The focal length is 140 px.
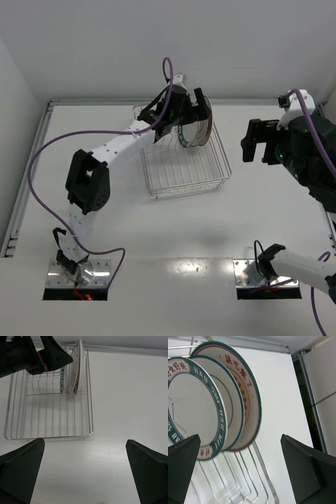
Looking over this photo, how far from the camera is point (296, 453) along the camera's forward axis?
0.106m

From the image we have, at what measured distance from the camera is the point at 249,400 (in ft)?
0.666

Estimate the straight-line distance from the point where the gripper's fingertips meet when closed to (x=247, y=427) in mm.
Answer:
70

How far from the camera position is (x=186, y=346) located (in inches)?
12.27

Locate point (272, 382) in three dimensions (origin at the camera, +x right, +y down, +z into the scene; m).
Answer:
(0.075, -0.139, 0.507)

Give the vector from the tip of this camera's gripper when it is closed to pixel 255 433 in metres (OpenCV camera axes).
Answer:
(0.019, 0.002, 0.064)

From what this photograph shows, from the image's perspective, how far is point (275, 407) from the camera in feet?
1.634

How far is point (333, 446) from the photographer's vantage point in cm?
74.0

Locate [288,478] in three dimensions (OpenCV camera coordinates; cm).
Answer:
(13.0, 20.8, 48.6)

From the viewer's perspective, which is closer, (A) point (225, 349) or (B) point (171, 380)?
(A) point (225, 349)

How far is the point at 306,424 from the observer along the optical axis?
0.593 m

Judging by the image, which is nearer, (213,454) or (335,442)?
(213,454)

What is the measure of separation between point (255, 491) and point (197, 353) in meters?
0.380

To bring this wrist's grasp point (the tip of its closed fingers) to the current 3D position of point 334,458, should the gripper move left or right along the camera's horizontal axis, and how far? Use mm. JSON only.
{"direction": "right", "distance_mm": 61}

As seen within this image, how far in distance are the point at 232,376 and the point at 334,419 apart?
2.248ft

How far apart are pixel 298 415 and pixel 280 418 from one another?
4.23 inches

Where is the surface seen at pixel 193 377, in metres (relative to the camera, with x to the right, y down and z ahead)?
(-0.089, -0.065, 0.204)

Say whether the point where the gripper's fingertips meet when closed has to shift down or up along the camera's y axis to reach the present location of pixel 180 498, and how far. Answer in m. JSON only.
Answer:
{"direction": "down", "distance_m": 0.041}

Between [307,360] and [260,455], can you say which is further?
[307,360]

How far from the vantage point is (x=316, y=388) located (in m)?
0.753

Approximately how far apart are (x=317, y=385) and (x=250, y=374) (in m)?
0.674

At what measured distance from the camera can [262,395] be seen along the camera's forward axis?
46.9cm

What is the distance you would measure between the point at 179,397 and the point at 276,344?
491mm

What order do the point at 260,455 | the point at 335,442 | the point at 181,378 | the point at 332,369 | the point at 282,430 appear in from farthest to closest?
1. the point at 335,442
2. the point at 332,369
3. the point at 282,430
4. the point at 260,455
5. the point at 181,378

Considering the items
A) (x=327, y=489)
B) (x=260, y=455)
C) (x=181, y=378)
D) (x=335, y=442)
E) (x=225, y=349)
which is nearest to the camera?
(x=327, y=489)

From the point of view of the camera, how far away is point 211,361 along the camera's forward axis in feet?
0.692

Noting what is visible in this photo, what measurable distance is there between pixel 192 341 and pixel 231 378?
0.805 ft
